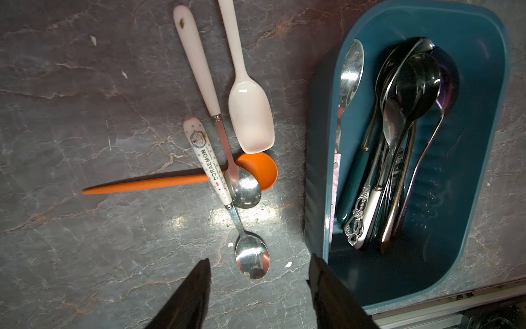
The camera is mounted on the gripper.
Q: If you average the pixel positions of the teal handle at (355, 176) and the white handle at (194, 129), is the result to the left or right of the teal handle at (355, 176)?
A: left
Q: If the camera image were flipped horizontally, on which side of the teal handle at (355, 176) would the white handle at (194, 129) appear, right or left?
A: right
